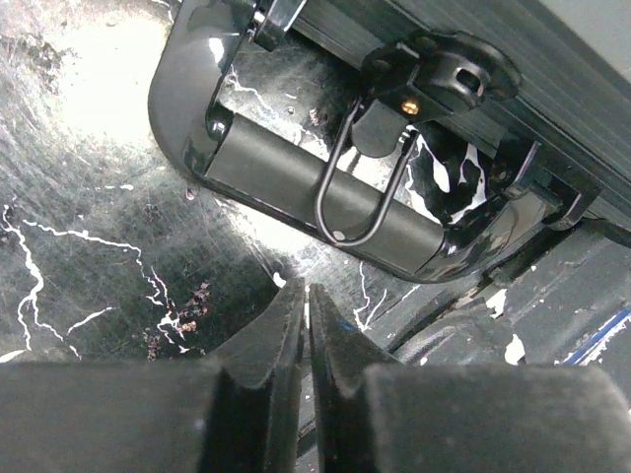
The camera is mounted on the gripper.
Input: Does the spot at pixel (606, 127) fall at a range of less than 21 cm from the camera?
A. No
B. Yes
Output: B
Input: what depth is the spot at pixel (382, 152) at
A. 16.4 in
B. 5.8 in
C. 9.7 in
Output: B
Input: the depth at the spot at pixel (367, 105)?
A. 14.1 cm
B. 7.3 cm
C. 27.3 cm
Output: A
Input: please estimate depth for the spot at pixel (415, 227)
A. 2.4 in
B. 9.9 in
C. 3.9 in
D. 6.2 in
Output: D
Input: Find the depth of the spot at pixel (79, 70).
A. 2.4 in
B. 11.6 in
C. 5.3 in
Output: C
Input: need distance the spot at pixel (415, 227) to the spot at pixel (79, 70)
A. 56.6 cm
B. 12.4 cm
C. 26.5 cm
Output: B
